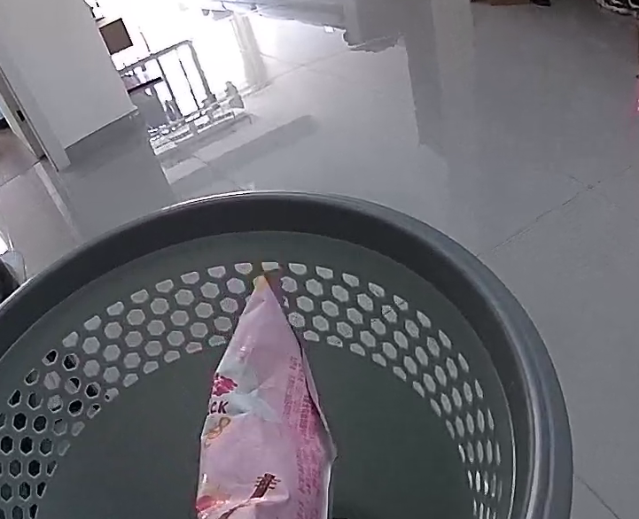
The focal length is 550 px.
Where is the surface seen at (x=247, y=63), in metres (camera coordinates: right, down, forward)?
(-0.341, -1.043, 2.708)

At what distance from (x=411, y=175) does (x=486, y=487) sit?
1.461 meters

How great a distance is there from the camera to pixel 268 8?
3.627m

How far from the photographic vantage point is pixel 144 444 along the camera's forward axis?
0.946ft

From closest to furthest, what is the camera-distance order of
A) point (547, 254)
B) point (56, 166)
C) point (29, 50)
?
point (547, 254), point (29, 50), point (56, 166)

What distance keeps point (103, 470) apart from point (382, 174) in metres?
1.445

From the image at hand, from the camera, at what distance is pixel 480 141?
66.82 inches

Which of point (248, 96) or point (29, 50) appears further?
point (248, 96)

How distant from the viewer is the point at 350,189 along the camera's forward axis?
159.7 centimetres

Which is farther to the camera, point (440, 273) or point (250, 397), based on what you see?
point (440, 273)

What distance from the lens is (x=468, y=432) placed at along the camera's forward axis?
8.45 inches

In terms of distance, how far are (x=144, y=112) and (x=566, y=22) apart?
226.9cm

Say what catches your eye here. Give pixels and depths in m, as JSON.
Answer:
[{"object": "limp pink snack packet", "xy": [269, 466], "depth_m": 0.104}, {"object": "grey perforated basket", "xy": [522, 377], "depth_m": 0.157}]

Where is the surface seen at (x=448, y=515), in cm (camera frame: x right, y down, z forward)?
(6.1, 11.4, 22.5)

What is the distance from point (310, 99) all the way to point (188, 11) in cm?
277.1

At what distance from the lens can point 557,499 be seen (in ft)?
0.410

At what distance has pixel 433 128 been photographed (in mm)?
1803

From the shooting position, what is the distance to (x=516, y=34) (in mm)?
2508
